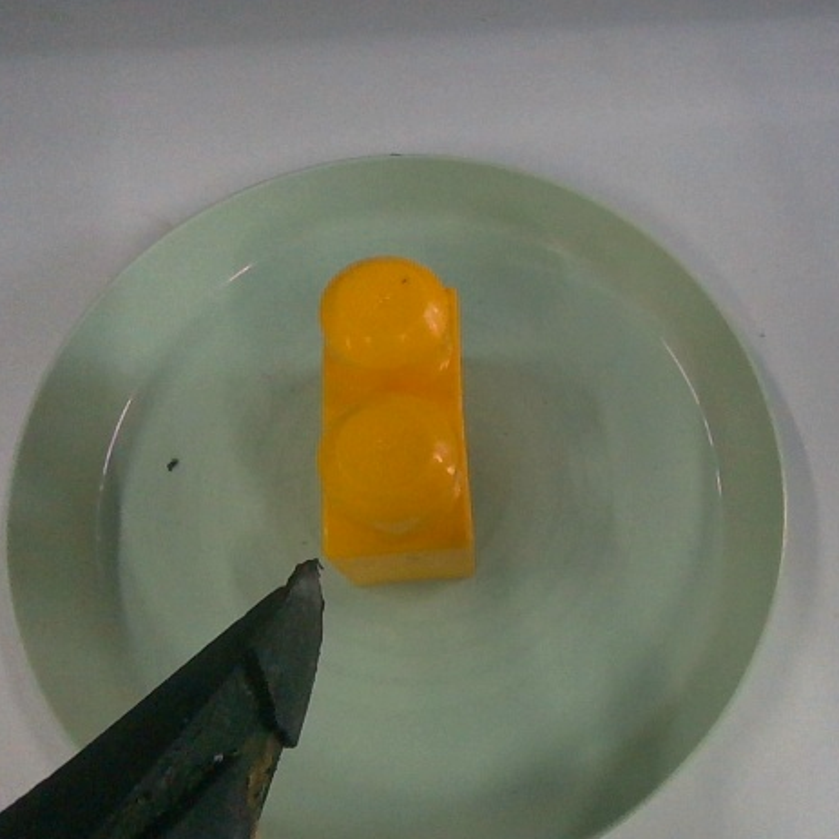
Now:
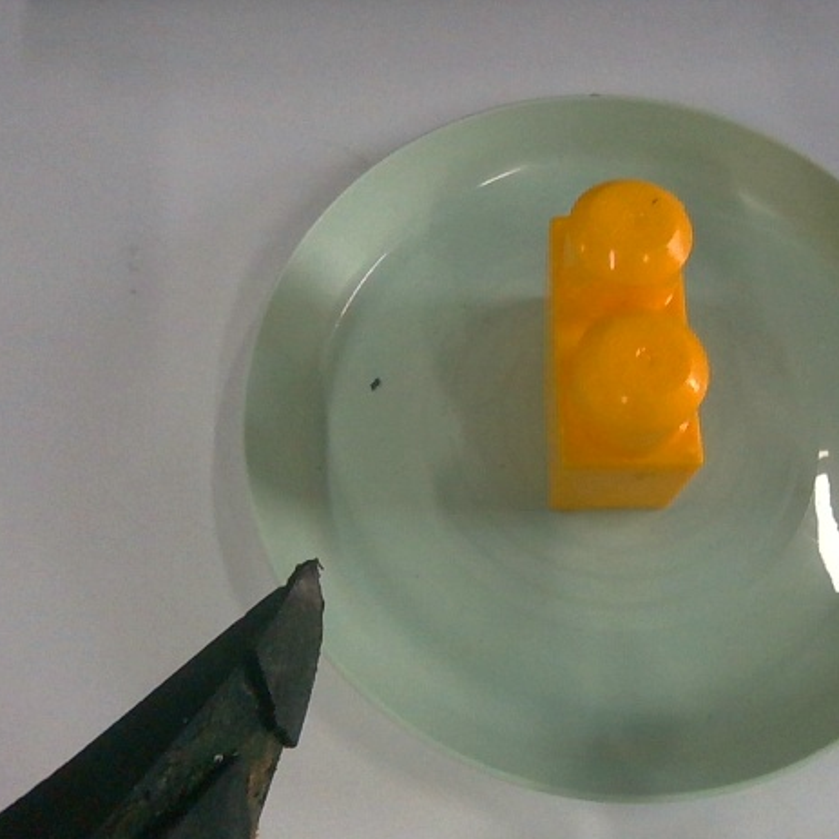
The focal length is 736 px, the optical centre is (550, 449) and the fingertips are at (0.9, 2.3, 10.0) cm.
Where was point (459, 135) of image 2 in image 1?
[256, 200]
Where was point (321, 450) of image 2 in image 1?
[110, 539]
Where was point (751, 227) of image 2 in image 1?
[566, 279]
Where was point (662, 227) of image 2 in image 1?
[412, 306]
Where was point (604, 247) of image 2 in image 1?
[354, 330]
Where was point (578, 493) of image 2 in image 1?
[366, 574]
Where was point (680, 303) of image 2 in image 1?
[456, 374]
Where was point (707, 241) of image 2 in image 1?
[521, 297]
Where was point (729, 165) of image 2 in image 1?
[540, 219]
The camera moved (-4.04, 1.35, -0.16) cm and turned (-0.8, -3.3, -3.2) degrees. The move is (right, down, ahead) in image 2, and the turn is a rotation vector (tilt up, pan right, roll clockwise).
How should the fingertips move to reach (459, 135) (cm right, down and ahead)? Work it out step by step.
Match in image 1: (256, 200)
Lens distortion: small
Corrected for the turn = (256, 200) rotated by (0.8, 3.3, 3.2) degrees = (317, 179)
Shift in x = 317 - 459 = -142 px
Pixels from centre = 317 - 550 = -233 px
Depth = (focal length × move right - pixels from centre × move ahead) / shift = (736 × (-4.04) - (-233) × (-0.16)) / (-142) = (-2973.44 - 37.28) / (-142) = -3010.72 / (-142) = 21.2 cm
Right of the camera = (x - centre x) × depth / focal length = (459 - 550) × 21.2 / 736 = -2.6 cm
Down from the camera = (y - centre y) × depth / focal length = (135 - 449) × 21.2 / 736 = -9.0 cm
Offset = (right, down, depth) - fingertips = (-2.6, -9.0, 21.2) - (0.9, 2.3, 10.0) = (-3.5, -11.3, 11.2) cm
Would the fingertips close on that exact spot? no
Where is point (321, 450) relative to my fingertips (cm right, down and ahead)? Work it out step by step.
Match in image 1: (110, 539)
Lens distortion: small
Corrected for the turn = (110, 539) rotated by (0.8, 3.3, 3.2) degrees = (162, 503)
Shift in x = 162 - 321 = -159 px
Pixels from centre = 162 - 550 = -388 px
Depth = (focal length × move right - pixels from centre × move ahead) / shift = (736 × (-4.04) - (-388) × (-0.16)) / (-159) = (-2973.44 - 62.08) / (-159) = -3035.52 / (-159) = 19.1 cm
Right of the camera = (x - centre x) × depth / focal length = (321 - 550) × 19.1 / 736 = -5.9 cm
Down from the camera = (y - centre y) × depth / focal length = (450 - 449) × 19.1 / 736 = 0.0 cm
Offset = (right, down, depth) - fingertips = (-5.9, 0.0, 19.1) - (0.9, 2.3, 10.0) = (-6.8, -2.3, 9.1) cm
Would the fingertips close on that exact spot? no
